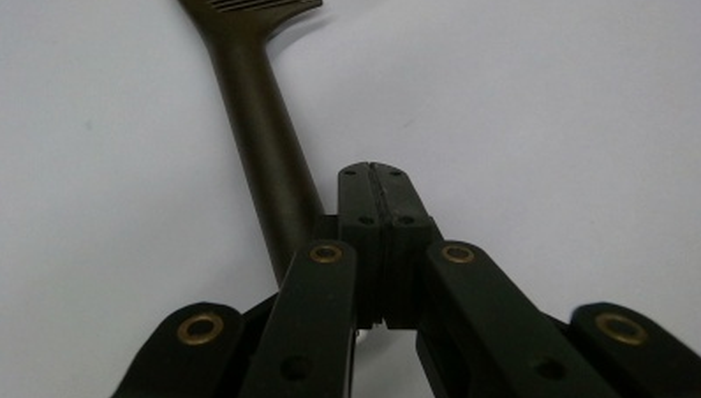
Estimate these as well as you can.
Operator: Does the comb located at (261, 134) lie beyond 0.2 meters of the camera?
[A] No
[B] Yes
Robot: [A] No
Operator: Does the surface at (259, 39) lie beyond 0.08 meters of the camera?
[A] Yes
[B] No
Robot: [A] Yes
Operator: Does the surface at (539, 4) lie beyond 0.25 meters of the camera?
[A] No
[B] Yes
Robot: [A] No
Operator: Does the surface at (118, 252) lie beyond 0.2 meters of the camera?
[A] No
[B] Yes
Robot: [A] No
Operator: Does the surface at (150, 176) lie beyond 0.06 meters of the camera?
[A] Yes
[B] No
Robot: [A] Yes
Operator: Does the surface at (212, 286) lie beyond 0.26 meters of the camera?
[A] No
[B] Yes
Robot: [A] No
